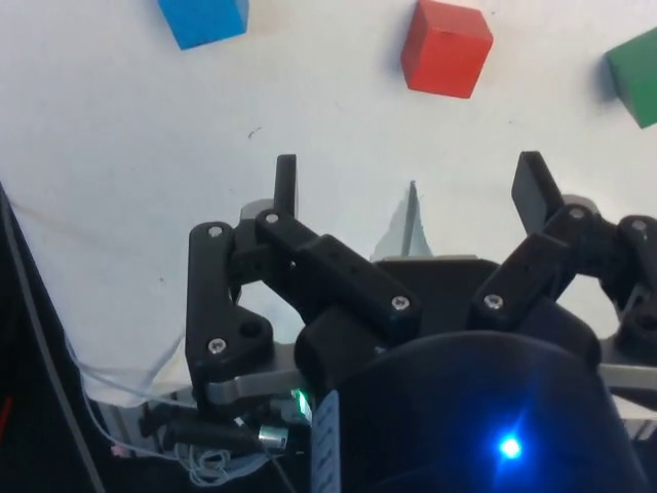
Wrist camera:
Estimate the camera's range to the spot at pixel (10, 318). In centimeters, please.
Approx. 116.3 centimeters.
camera to the spot at pixel (68, 326) distance pls
In centimeters, please.
Approx. 72.5 centimeters.
Which one is deeper in the image, the spot at pixel (83, 399) or the spot at pixel (233, 105)?
The spot at pixel (83, 399).
What depth would a depth sensor at the camera report for the spot at pixel (25, 443), in centimeters?
Approx. 130.3 centimeters.
Give me the depth of the spot at pixel (272, 37). In centimeters, please.
Approx. 48.8 centimeters.
